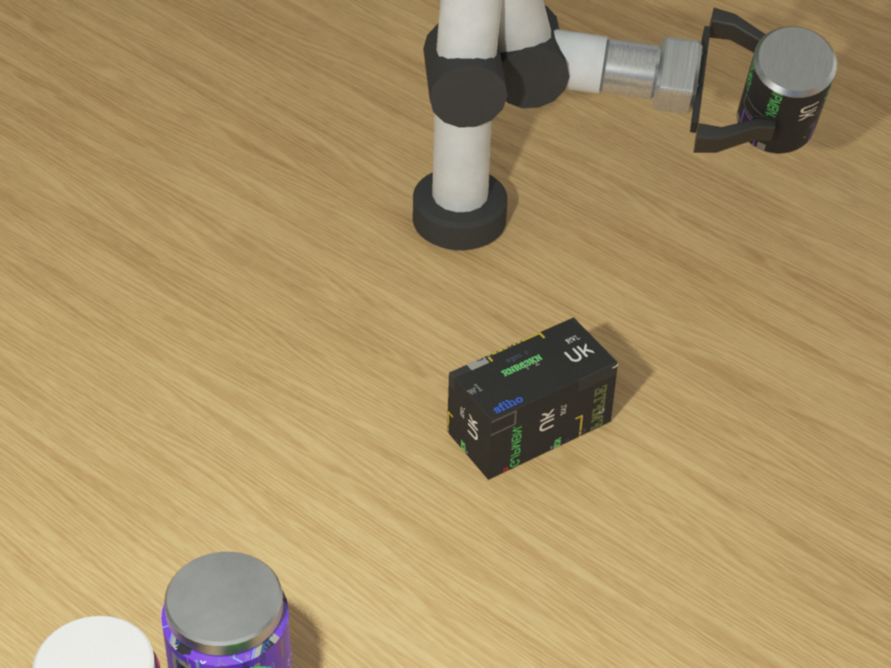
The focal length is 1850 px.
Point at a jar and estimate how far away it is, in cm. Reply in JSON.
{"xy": [226, 614], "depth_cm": 126.6}
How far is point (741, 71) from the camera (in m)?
1.948
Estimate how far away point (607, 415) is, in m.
1.576
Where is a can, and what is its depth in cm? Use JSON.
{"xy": [788, 85], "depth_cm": 162.5}
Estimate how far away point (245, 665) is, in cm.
126.6
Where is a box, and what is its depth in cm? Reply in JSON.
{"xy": [531, 397], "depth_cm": 150.3}
